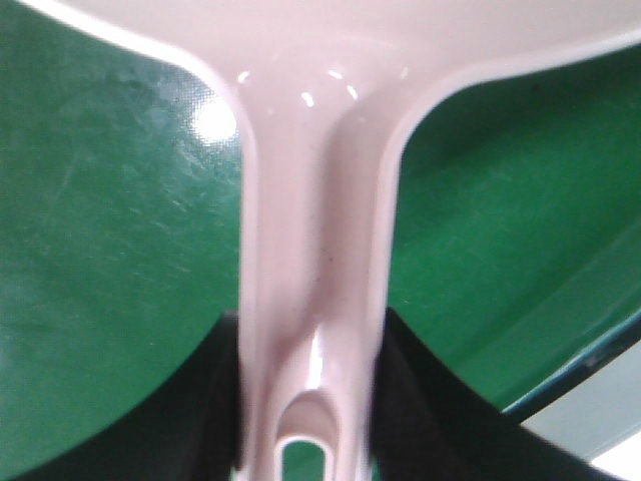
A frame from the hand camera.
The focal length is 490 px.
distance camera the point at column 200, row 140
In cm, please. around 18.5 cm
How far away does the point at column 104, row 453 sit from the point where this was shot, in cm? around 6.7 cm
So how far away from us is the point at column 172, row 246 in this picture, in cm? around 21.2 cm
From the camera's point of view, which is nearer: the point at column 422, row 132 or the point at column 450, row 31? the point at column 450, row 31
